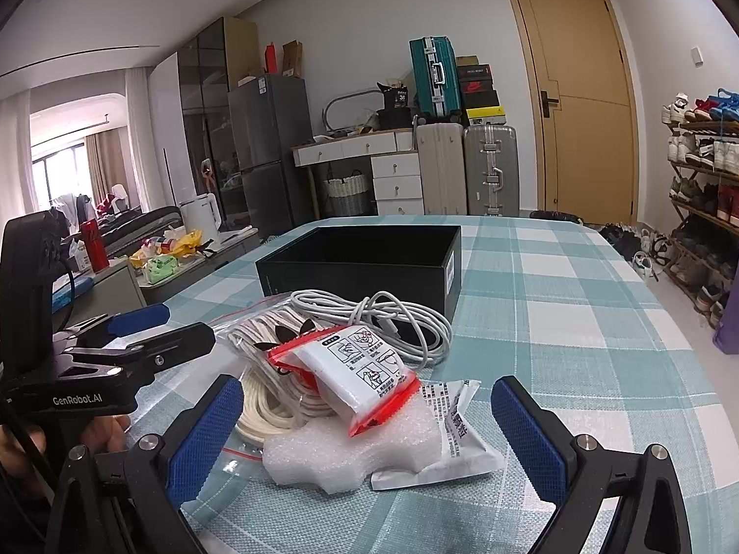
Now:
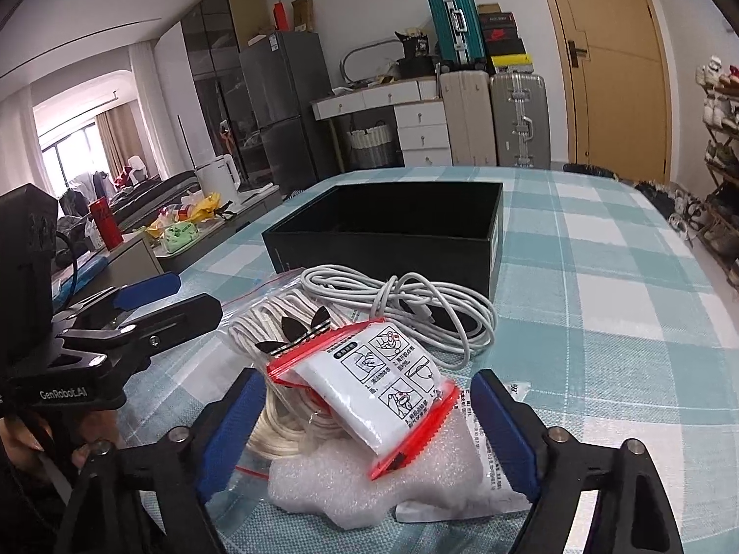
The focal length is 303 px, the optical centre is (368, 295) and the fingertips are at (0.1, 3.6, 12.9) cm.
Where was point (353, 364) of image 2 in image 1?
[336, 350]
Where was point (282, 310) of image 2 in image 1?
[275, 320]
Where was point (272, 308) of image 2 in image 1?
[266, 319]
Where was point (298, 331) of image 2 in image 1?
[289, 336]
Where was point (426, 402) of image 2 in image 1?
[393, 380]
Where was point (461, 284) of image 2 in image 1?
[423, 304]
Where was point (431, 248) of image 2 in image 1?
[398, 275]
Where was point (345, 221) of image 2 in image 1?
[324, 259]
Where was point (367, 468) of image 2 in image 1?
[347, 430]
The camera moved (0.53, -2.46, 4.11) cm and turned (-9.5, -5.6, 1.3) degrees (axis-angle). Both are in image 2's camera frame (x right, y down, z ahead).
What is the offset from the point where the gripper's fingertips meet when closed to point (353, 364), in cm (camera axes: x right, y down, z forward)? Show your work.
In image 1: (336, 350)
Lens distortion: small
Corrected for the turn = (336, 350) rotated by (9.5, 5.6, -1.3) degrees = (367, 299)
Shift in y = 299 - 364 = -65 px
Pixels from centre = 299 - 295 = 4 px
Depth = (focal length * move down - pixels from centre * move ahead) / shift = (303 * (-2.46) - 4 * 4.11) / (-65) = (-745.38 - 16.44) / (-65) = -761.82 / (-65) = 11.7 cm
Right of the camera = (x - centre x) * depth / focal length = (353 - 368) * 11.7 / 303 = -0.6 cm
Down from the camera = (y - centre y) * depth / focal length = (364 - 295) * 11.7 / 303 = 2.7 cm
From the fingertips = (right, down, depth) - fingertips = (-0.6, 2.7, 11.7) - (0.1, 3.6, 12.9) = (-0.7, -0.9, -1.2) cm
Is that point where the fingertips would close? maybe
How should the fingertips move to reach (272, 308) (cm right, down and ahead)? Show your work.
In image 1: (266, 319)
Lens distortion: small
Corrected for the turn = (266, 319) rotated by (9.5, 5.6, -1.3) degrees = (298, 271)
Shift in y = 271 - 308 = -37 px
Pixels from centre = 271 - 295 = -24 px
Depth = (focal length * move down - pixels from centre * move ahead) / shift = (303 * (-2.46) - (-24) * 4.11) / (-37) = (-745.38 - (-98.64)) / (-37) = -646.74 / (-37) = 17.5 cm
Right of the camera ~ -5.8 cm
Down from the camera ~ 0.8 cm
From the fingertips = (right, down, depth) - fingertips = (-5.8, 0.8, 17.5) - (0.1, 3.6, 12.9) = (-5.9, -2.8, 4.6) cm
Is that point where the fingertips would close? no
